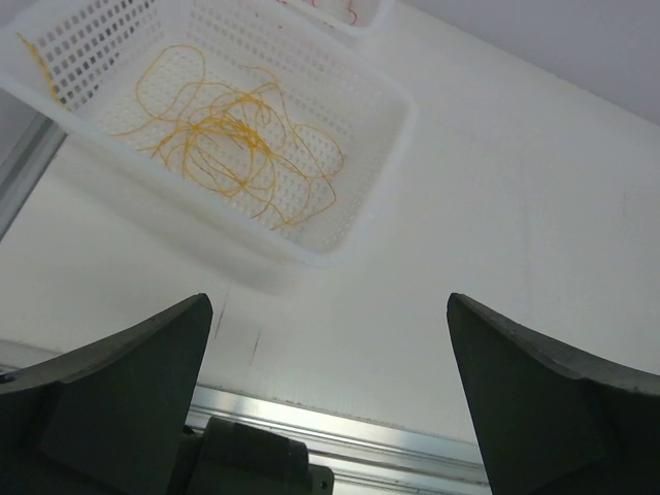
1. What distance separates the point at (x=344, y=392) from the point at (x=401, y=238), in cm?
About 20.0 centimeters.
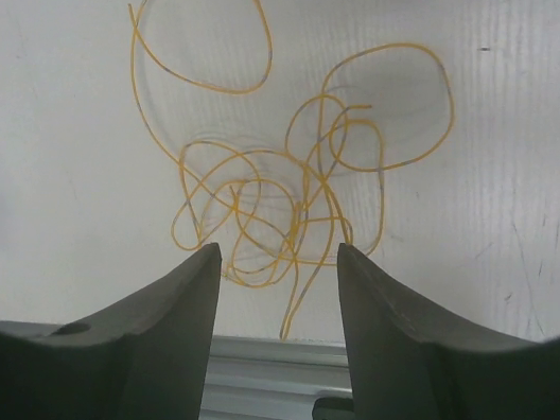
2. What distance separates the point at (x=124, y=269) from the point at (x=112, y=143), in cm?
About 10.2 centimeters.
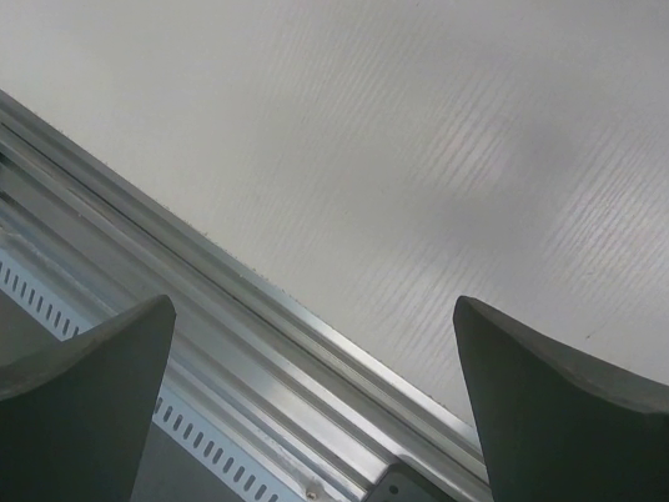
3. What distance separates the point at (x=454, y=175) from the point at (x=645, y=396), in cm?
About 21.4 centimeters.
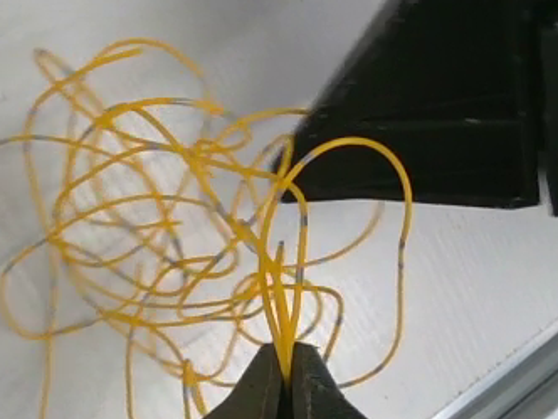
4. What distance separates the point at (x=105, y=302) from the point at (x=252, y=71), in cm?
About 10.9 centimeters.
